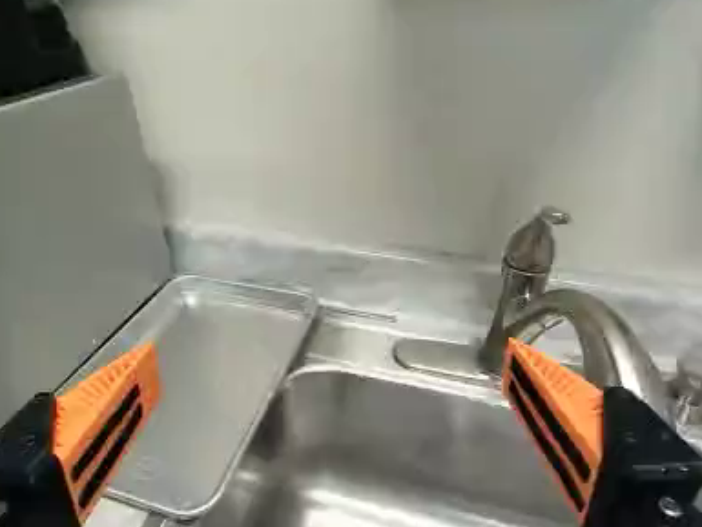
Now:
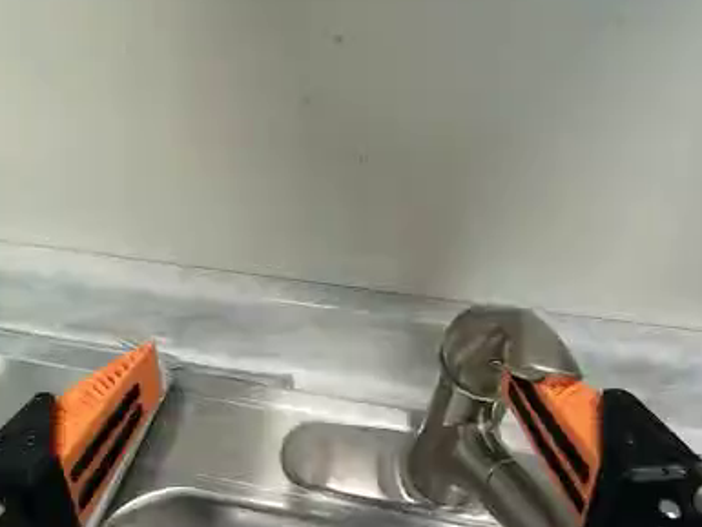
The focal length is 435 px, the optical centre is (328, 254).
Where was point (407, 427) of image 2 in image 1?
[472, 342]
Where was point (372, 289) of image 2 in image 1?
[454, 252]
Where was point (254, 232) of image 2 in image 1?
[382, 210]
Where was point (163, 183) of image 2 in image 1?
[333, 177]
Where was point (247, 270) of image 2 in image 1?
[371, 239]
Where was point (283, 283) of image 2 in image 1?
[395, 247]
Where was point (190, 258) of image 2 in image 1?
[335, 230]
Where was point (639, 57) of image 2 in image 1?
[606, 106]
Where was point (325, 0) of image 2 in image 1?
[447, 78]
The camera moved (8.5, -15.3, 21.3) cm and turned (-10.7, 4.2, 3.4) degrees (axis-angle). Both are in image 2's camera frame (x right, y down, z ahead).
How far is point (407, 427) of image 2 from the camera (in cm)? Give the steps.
Same point in image 1: (472, 342)
Lens distortion: small
Without the rotation = (472, 342) rotated by (10.7, -4.2, -3.4) degrees = (437, 251)
Parallax in y = 251 - 427 = -176 px
Pixels from centre = 251 - 254 = -3 px
Depth = (focal length × move down - pixels from centre × move ahead) / parallax = (435 × (-15.3) - (-3) × 21.3) / (-176) = (-6655.5 - (-63.9)) / (-176) = -6591.6 / (-176) = 37.5 cm
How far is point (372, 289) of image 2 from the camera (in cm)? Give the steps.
Same point in image 1: (454, 252)
Lens distortion: small
Without the rotation = (454, 252) rotated by (10.7, -4.2, -3.4) degrees = (419, 164)
Parallax in y = 164 - 289 = -125 px
Pixels from centre = 164 - 254 = -90 px
Depth = (focal length × move down - pixels from centre × move ahead) / parallax = (435 × (-15.3) - (-90) × 21.3) / (-125) = (-6655.5 - (-1917)) / (-125) = -4738.5 / (-125) = 37.9 cm
